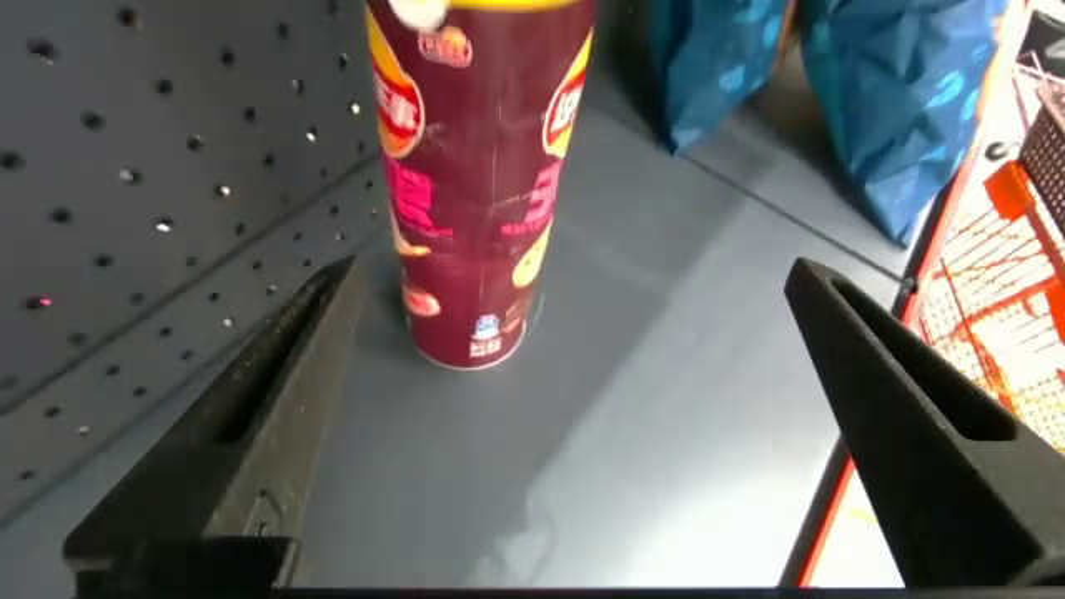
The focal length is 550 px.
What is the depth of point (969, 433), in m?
0.083
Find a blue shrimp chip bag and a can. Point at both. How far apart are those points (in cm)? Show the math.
Blue shrimp chip bag: at (716, 35), depth ≈ 38.7 cm
Can: at (478, 59), depth ≈ 14.6 cm
Offset in the image plane ≈ 19.3 cm
Depth offset = 38.7 - 14.6 = 24.1 cm
Total distance = sqrt(offset in the image plane^2 + depth offset^2) = sqrt(19.3^2 + 24.1^2) = 30.9 cm
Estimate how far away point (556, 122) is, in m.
0.173
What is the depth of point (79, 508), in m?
0.211
